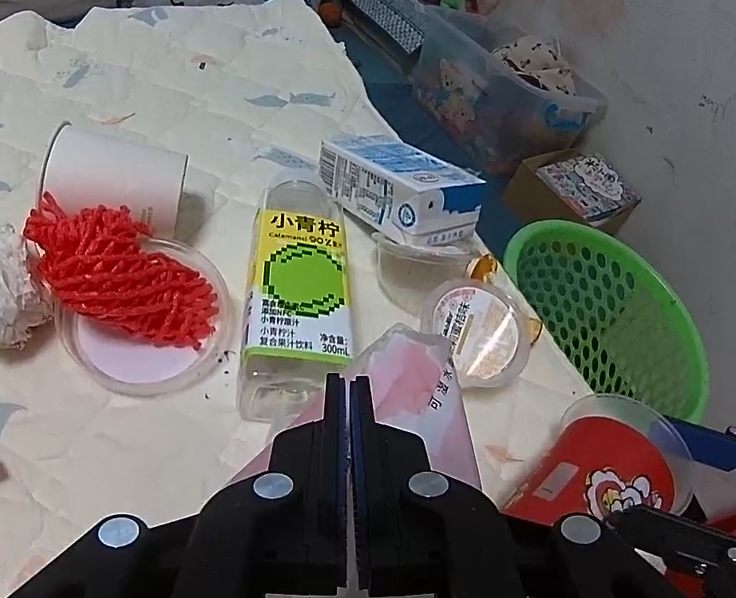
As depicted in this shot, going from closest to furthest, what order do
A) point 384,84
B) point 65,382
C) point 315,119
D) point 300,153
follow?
point 65,382, point 300,153, point 315,119, point 384,84

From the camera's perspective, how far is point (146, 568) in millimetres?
62

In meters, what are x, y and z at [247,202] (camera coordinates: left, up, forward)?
(0.083, 0.067, 0.331)

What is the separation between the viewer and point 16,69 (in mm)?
348

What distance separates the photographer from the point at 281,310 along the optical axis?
22.8 centimetres

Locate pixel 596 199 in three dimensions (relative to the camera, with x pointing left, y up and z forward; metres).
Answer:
(-0.498, 0.208, 0.968)

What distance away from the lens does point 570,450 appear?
206 millimetres

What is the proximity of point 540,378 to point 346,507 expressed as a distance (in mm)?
258

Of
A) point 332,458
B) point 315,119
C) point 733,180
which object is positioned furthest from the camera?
point 733,180

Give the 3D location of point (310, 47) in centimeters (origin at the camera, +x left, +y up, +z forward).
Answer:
(6.2, 28.4, 50.2)

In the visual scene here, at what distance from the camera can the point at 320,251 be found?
260 millimetres

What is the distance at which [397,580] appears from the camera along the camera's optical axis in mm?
68

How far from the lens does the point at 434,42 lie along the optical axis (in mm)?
1067

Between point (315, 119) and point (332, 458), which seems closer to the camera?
point (332, 458)

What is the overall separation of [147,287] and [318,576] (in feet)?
0.60

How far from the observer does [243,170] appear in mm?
351

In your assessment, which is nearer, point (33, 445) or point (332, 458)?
point (332, 458)

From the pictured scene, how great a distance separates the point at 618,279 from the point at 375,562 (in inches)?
22.12

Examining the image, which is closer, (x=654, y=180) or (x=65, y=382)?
(x=65, y=382)

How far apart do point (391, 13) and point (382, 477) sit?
4.877 ft

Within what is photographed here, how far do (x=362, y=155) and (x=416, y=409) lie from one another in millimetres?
225

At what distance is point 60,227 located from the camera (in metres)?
0.20

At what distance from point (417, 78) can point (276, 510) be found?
125.2 centimetres
